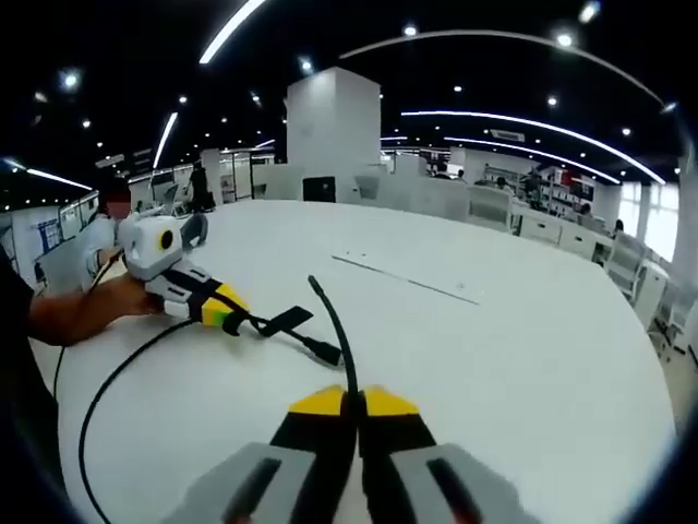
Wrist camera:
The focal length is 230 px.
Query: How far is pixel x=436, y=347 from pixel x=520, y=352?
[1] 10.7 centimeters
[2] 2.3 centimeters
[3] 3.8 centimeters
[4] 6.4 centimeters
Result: [1]
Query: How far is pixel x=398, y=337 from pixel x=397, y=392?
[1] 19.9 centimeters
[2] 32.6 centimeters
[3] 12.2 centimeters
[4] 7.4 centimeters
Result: [4]
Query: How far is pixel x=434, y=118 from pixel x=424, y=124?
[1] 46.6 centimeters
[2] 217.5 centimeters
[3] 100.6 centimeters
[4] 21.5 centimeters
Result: [1]
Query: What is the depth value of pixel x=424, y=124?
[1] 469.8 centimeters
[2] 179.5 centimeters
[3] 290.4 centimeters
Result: [1]
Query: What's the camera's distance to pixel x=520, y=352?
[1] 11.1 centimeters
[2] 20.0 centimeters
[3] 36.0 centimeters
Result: [2]
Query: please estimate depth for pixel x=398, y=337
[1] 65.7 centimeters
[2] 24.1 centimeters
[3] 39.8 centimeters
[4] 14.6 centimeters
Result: [2]
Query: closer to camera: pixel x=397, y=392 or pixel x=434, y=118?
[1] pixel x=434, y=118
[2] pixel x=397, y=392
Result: [2]
